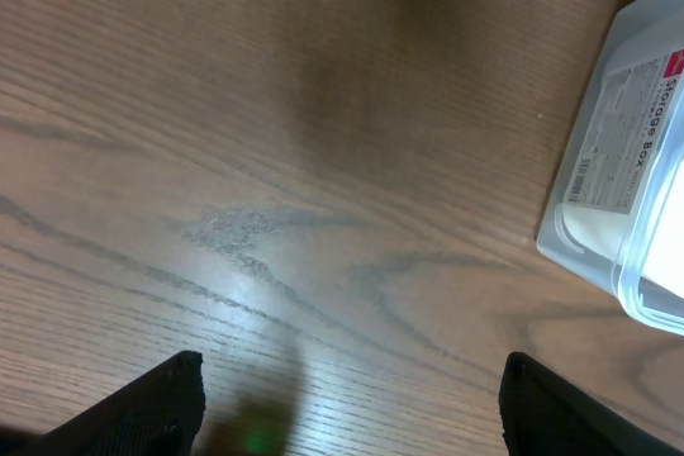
range to the container at pixel (x=645, y=101) from gripper tips: 19.5 cm
